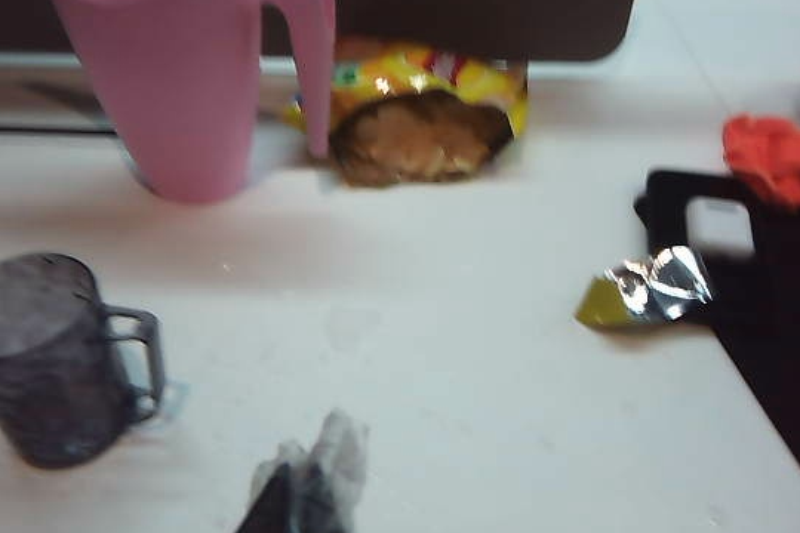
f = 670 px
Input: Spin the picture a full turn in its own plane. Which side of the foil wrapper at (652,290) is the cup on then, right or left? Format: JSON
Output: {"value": "left"}
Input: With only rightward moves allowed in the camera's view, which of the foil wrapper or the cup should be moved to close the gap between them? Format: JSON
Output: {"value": "the cup"}
